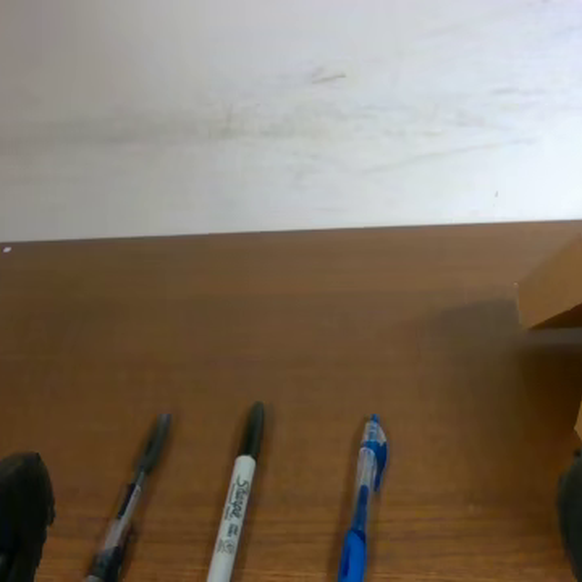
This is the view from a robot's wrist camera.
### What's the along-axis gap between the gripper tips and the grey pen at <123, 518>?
The forward offset of the grey pen at <123, 518> from the gripper's fingertips along the gripper's pointing direction is 5.2 inches.

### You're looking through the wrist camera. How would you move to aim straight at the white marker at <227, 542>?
The planar move that aligns the end effector with the white marker at <227, 542> is 1.7 inches left and 6.2 inches down.

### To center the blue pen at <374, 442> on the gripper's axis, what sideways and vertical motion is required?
The in-plane displacement from the gripper axis to the blue pen at <374, 442> amounts to 1.5 inches right and 5.9 inches down.

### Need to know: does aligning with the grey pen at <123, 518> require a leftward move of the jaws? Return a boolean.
true

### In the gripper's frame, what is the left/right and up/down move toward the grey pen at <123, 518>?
Aligning the claw with the grey pen at <123, 518> in the gripper's own frame takes 4.1 inches left and 6.5 inches down.

